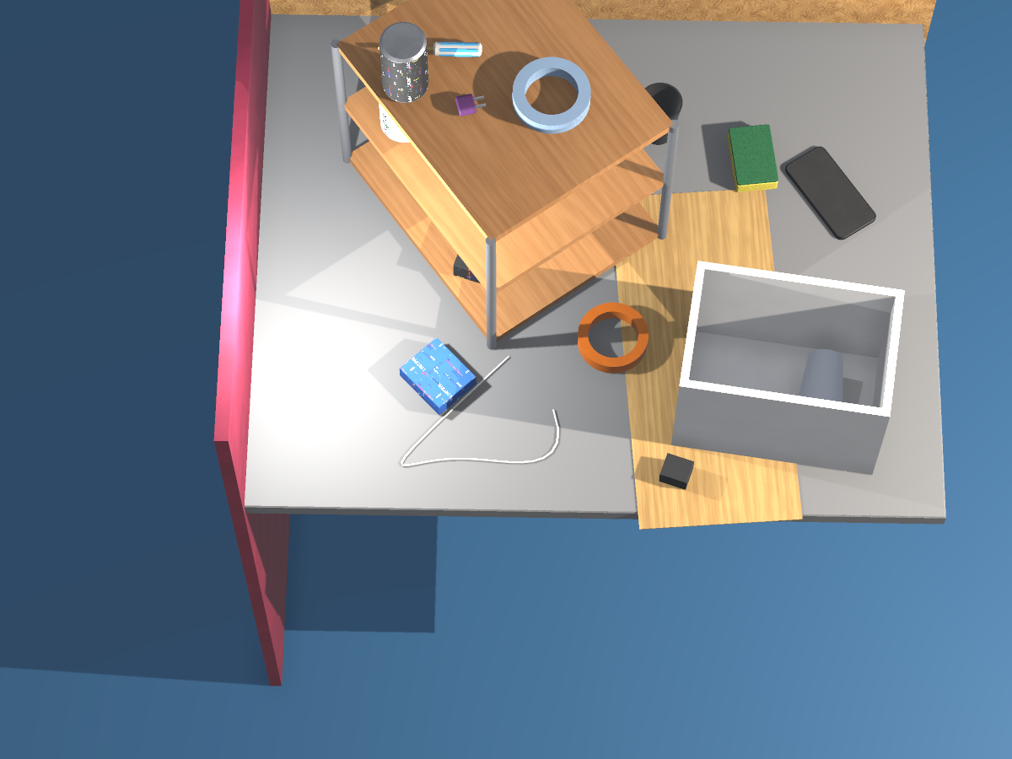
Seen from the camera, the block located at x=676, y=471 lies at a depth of 4.42 m.
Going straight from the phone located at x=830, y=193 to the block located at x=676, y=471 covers 0.53 m.
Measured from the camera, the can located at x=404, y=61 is 4.18 m away.
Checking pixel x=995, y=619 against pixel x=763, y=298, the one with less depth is pixel x=763, y=298.
